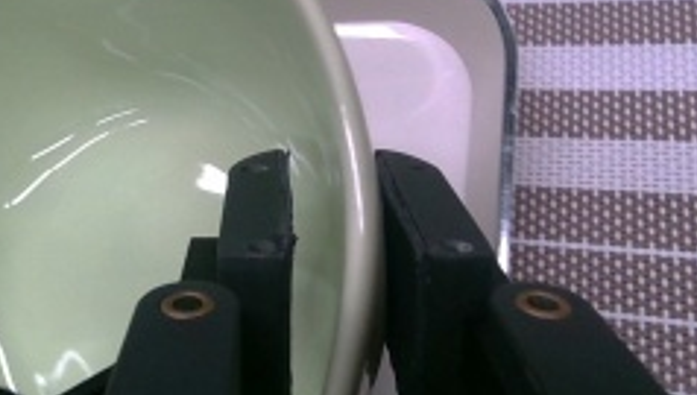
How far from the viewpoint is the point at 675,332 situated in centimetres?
12.4

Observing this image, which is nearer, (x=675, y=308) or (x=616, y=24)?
(x=675, y=308)

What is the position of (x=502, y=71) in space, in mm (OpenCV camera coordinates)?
(30, -25, 129)

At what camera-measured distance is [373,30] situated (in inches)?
6.05

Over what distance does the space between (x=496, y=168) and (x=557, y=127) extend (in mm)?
27

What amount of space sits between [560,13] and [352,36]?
4.8 cm

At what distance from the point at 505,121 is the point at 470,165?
0.050 feet

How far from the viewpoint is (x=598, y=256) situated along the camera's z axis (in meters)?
0.131

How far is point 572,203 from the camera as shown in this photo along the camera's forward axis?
135 mm

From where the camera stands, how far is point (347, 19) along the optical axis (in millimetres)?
155

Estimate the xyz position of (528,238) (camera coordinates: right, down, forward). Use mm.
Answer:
(36, 8, 135)

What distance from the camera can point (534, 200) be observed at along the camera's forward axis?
13.7cm

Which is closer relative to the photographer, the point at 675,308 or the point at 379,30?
the point at 675,308

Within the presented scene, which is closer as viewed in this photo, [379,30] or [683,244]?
[683,244]

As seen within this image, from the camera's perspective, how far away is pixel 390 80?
0.150 metres

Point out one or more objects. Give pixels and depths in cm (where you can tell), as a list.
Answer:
- bowl (10, 179)
- plate (449, 65): 14.7 cm

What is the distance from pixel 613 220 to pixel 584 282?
14 mm

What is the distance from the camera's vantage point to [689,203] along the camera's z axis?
0.131 metres
